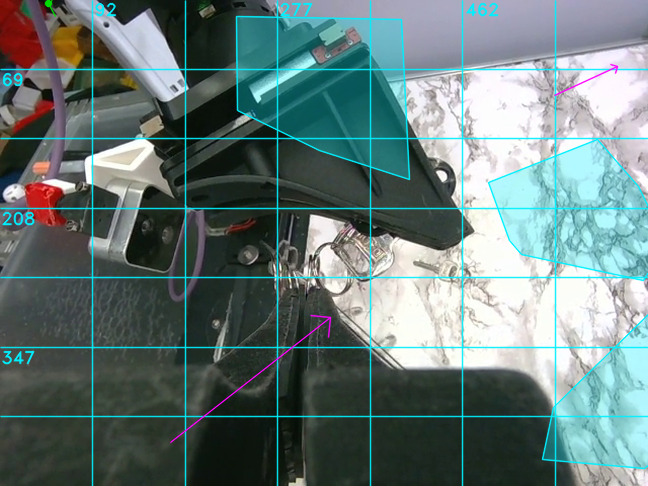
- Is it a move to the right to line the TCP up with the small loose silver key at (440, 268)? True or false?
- True.
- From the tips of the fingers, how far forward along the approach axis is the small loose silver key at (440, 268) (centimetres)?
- 20.1 cm more.
